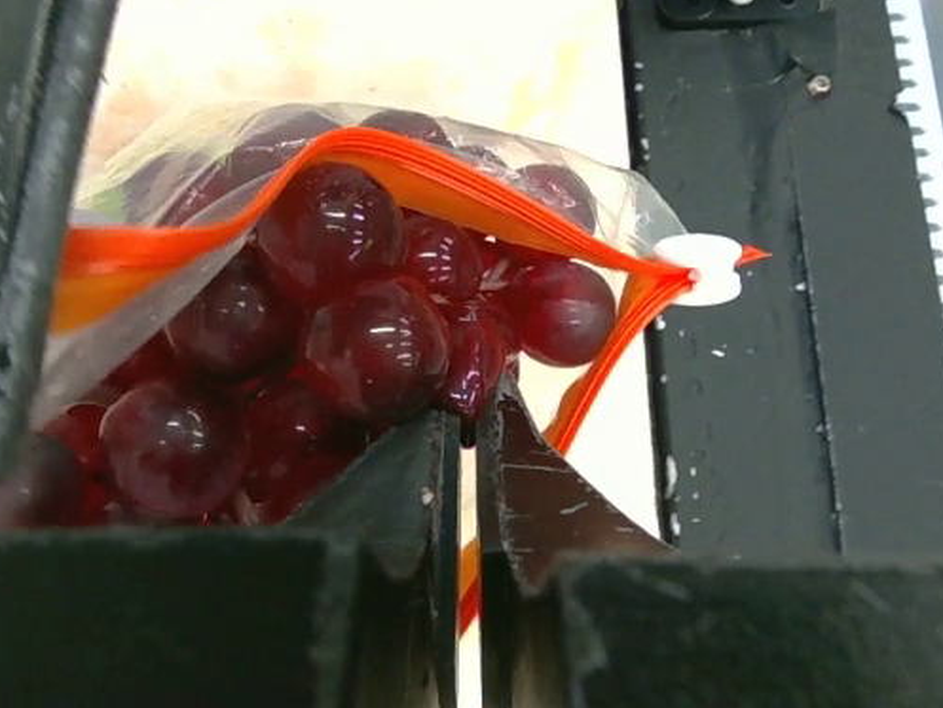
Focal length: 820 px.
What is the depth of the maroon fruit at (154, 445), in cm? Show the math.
Actual size ≈ 2.1 cm
Opposite edges: (102, 428), (240, 474)
Apparent size = √((240 − 102)² + (474 − 428)²) = 145 px
Distance from the camera = focal length × actual size ÷ apparent size = 820 × 2.1 ÷ 145 = 11.9 cm
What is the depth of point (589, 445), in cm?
31.2
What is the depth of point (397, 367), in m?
0.113
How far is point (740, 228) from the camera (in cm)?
33.2
